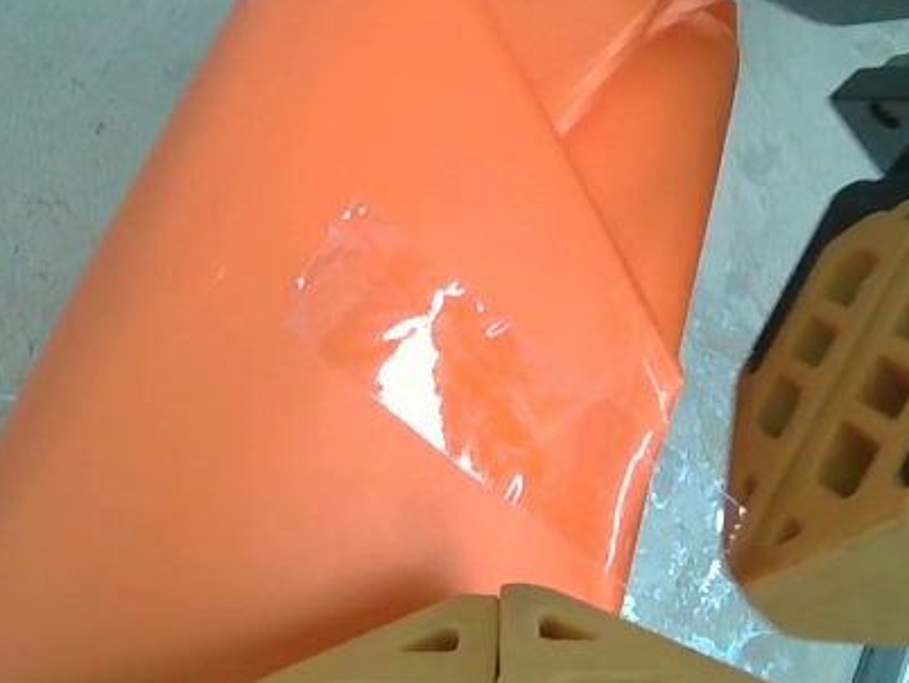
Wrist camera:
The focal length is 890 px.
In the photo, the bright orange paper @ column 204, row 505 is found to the left of the gripper.
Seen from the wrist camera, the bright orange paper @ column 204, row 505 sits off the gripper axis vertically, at 2 cm up.
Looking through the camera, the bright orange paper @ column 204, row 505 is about 8 cm away.
